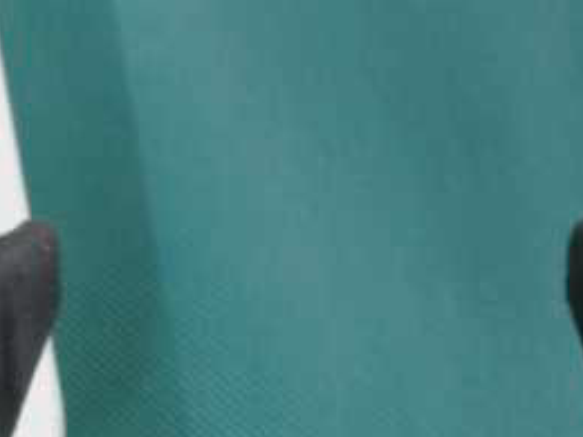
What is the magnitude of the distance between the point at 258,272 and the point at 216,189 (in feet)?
0.054

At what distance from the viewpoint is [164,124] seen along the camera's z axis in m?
0.254

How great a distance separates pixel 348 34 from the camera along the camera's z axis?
9.93 inches

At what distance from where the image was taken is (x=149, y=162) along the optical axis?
254 millimetres

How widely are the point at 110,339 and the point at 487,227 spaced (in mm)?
69

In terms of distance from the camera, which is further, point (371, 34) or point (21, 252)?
point (371, 34)

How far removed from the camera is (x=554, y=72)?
248 millimetres

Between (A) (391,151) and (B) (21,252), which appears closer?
(B) (21,252)

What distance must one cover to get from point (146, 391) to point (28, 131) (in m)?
0.051

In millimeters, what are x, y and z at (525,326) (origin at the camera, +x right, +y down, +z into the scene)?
(40, 18, 245)

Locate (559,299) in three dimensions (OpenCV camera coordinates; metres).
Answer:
(0.046, 0.014, 0.245)

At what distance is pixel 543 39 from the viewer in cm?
24.9

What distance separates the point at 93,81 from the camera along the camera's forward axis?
25.6 centimetres

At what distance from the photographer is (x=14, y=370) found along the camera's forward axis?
15.3 centimetres

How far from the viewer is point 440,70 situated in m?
0.250

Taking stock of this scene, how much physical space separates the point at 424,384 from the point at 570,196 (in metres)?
0.041

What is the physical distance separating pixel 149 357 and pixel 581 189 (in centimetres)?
8.1

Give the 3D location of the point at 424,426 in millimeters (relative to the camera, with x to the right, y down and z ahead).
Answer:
(23, 36, 245)

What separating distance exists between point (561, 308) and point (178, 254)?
0.220 ft

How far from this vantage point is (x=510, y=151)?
0.248 m

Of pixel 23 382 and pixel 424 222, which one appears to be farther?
pixel 424 222
